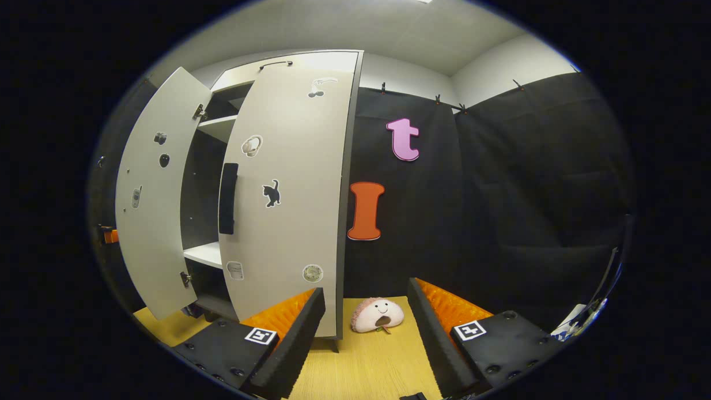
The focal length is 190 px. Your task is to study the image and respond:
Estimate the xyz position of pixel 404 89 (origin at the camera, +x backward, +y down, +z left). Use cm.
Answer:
(-144.6, -122.4, -46.5)

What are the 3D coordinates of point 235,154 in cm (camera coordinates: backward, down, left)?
(-33.1, -11.6, 26.3)

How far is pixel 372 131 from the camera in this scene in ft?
3.247

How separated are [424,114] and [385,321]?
132.7 cm

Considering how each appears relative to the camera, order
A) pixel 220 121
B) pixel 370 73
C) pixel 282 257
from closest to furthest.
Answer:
pixel 282 257
pixel 220 121
pixel 370 73

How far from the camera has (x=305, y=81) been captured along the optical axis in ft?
1.259

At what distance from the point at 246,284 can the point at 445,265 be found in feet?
3.293

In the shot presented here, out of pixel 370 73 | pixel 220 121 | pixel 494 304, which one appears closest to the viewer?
pixel 220 121

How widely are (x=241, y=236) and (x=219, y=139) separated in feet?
1.854

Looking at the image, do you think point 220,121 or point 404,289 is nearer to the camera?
point 220,121

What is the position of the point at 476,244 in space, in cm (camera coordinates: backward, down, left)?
(-82.1, 27.1, -66.2)

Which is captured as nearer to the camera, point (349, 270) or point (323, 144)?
point (323, 144)

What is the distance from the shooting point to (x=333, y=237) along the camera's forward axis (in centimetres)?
38.5

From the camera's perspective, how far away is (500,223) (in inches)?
27.78

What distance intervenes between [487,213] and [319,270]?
892 mm

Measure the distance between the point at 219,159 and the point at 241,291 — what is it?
0.615 m

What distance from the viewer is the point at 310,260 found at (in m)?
0.369

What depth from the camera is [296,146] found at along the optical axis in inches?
14.77

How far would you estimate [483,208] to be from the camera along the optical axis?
0.824m

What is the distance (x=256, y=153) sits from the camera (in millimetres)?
346

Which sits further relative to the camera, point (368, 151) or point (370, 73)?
point (370, 73)

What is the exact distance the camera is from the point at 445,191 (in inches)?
38.19

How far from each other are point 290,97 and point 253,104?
0.317 ft
